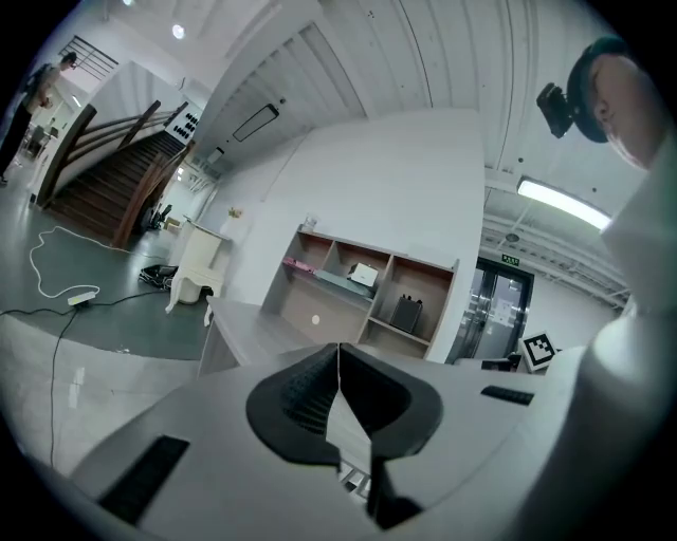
Point [263, 154] is how far from the camera?
a: 5.2 meters b: 2.4 meters c: 1.1 meters
b

I need to know which of point [281, 137] and point [433, 181] is farther from the camera.
a: point [433, 181] b: point [281, 137]
b

What is the distance between the camera and point [479, 209]?
a: 0.2 meters b: 0.1 meters c: 0.6 meters d: 0.4 meters
c

What depth does the camera see point [267, 156] at?
a: 1.3 meters b: 2.2 meters
b

Checking: how far is point [208, 153] from my camera right now?
a: 7.6 meters b: 4.8 meters c: 3.1 meters
c

Say the depth of point [277, 168].
a: 1.3 meters b: 0.9 meters c: 1.8 meters
c

